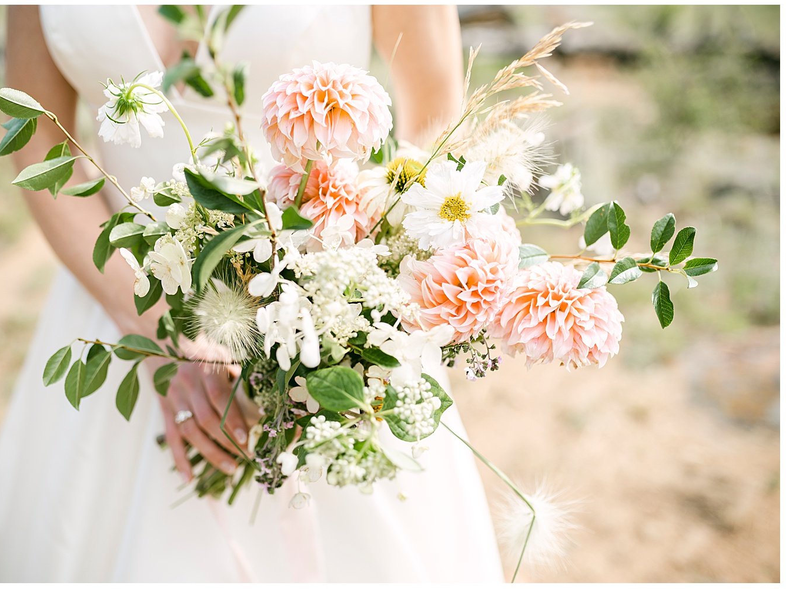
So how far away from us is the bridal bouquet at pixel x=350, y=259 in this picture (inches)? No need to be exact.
About 19in from the camera.

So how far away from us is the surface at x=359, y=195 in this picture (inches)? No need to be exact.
About 22in from the camera.

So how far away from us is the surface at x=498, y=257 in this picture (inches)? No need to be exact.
About 20in from the camera.

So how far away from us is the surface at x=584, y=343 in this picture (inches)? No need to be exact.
About 20in from the camera.

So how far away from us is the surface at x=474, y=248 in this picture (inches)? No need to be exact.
About 20in from the camera.

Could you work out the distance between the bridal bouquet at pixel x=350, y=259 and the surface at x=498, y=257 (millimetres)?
About 106mm, straight-line.

